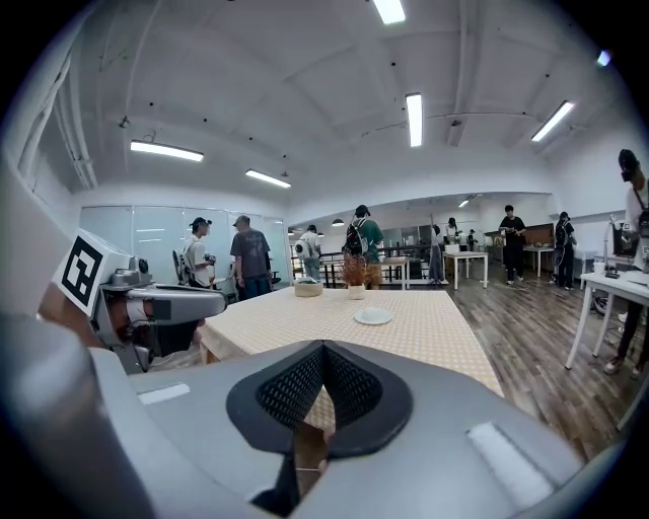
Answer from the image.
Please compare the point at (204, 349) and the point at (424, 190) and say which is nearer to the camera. the point at (204, 349)
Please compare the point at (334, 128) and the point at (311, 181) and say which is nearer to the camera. the point at (334, 128)
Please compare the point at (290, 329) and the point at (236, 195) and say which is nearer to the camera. the point at (290, 329)
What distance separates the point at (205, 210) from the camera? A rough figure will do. around 2.7 meters
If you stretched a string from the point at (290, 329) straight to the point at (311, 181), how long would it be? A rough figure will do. around 4.5 meters
